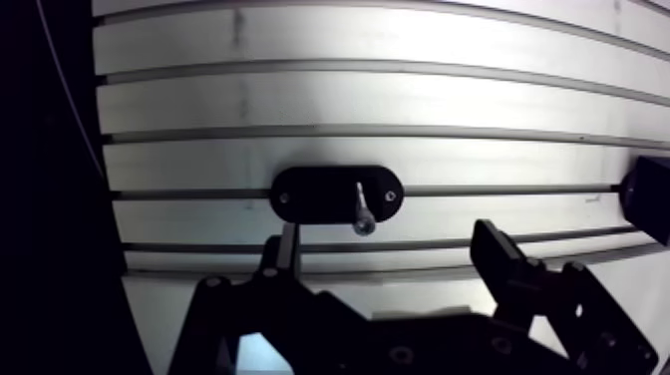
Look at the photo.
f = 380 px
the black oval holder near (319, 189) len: 0.105 metres
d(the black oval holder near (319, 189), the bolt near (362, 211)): 0.042 metres
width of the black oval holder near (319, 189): 0.045 metres
